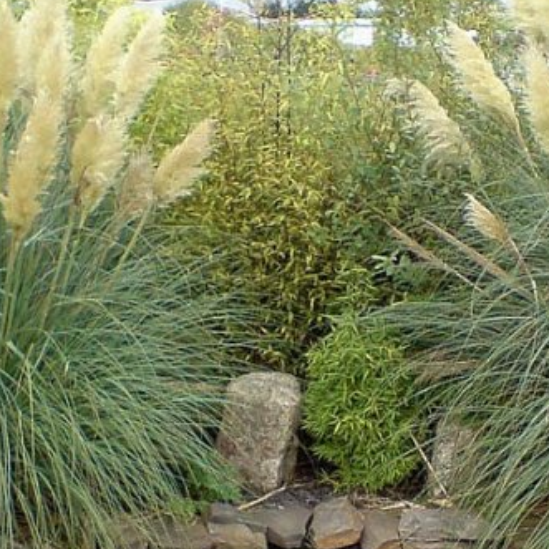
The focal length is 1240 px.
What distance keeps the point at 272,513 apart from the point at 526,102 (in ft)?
6.21

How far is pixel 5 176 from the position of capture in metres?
4.46

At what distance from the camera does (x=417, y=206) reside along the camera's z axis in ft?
17.7

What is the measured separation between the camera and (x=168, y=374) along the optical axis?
4897mm

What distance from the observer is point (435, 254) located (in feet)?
17.5

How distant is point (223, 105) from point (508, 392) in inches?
78.3

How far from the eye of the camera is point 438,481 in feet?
16.1

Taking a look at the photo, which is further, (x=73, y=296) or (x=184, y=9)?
(x=184, y=9)

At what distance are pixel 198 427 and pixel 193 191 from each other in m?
1.39

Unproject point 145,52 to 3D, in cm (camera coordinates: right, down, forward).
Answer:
(-45, -78, 444)

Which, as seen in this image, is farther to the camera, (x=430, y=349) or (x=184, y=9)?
(x=184, y=9)

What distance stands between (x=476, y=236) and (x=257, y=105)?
48.4 inches

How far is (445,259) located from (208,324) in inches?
42.1

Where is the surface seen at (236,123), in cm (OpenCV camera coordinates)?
(-17, -68, 566)

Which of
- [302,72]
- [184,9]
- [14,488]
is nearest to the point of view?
[14,488]

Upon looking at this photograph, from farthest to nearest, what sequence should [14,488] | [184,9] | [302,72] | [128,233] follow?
[184,9] → [302,72] → [128,233] → [14,488]

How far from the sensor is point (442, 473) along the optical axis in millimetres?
4941

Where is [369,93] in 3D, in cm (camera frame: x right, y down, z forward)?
(43, -83, 572)

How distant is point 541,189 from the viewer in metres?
4.75

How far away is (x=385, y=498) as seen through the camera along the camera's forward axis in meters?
5.13

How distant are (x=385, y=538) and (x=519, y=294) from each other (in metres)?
1.08

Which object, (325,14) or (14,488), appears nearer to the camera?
(14,488)

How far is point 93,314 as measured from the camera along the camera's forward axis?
15.0ft
